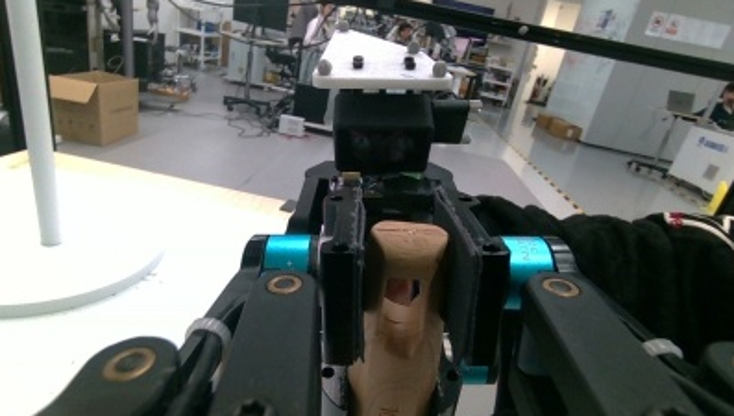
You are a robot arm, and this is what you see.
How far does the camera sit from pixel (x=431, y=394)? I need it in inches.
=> It's about 4.0 in away.
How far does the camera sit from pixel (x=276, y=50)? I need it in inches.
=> It's about 148.3 in away.
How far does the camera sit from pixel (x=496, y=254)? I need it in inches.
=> It's about 3.0 in away.
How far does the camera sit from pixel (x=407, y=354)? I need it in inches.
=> It's about 3.7 in away.
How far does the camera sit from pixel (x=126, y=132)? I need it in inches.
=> It's about 98.0 in away.
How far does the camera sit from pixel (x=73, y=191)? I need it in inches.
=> It's about 20.8 in away.
